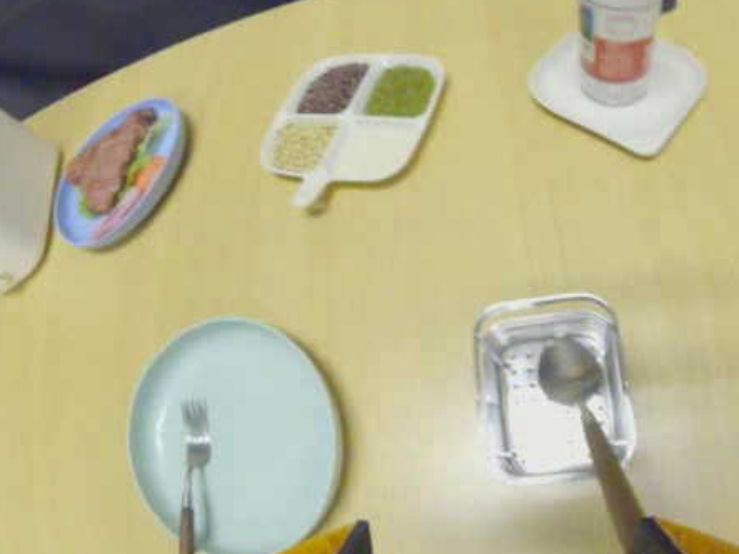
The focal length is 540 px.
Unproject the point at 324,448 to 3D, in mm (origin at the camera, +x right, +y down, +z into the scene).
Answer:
(-37, 136, 364)

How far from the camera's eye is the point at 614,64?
13.85 inches

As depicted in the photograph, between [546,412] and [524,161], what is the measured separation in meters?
0.230

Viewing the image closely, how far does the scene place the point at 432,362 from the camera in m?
0.371

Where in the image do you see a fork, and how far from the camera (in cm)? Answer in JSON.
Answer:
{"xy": [196, 454], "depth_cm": 40.5}

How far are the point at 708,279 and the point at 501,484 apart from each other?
217 mm

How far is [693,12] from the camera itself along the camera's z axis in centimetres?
42.2

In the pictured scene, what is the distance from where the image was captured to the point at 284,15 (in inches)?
25.39

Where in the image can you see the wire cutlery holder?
(501, 354)

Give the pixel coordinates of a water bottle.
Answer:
[618,4]

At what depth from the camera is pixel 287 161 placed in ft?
1.601

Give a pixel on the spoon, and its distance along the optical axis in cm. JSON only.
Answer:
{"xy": [583, 392], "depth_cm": 29.3}

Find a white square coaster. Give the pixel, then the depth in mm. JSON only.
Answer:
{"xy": [678, 112], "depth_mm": 371}

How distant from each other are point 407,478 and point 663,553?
0.844 ft

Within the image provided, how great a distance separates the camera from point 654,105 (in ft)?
1.259

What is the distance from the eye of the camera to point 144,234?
542 millimetres

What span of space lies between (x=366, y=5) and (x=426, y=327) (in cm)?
47.9

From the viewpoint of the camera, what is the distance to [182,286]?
1.604 ft

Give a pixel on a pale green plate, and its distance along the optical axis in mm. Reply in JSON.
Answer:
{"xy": [266, 419], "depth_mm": 394}

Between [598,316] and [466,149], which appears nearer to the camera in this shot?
[598,316]

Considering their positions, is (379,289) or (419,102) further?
(419,102)

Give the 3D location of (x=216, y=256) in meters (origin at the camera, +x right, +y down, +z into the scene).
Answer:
(-0.145, -0.023, 0.488)

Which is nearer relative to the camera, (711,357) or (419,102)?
(711,357)
